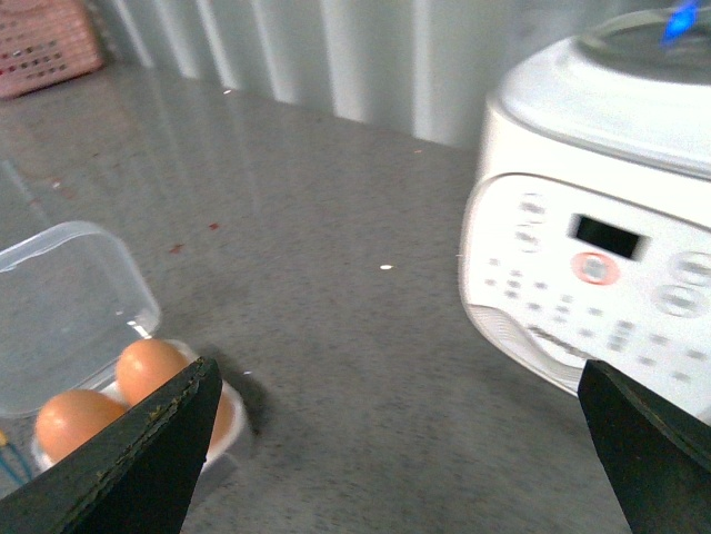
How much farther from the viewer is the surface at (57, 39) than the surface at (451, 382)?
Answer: By about 59.4 cm.
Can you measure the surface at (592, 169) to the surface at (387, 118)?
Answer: I'd say 47.8 cm.
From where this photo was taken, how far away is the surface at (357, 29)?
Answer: The depth is 57.6 cm.
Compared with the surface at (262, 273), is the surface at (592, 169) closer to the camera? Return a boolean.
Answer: true
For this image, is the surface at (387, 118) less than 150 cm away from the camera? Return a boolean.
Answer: true
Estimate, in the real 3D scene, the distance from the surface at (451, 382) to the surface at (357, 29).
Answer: Looks like 48.2 cm.
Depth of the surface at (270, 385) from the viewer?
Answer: 32.0 cm from the camera.
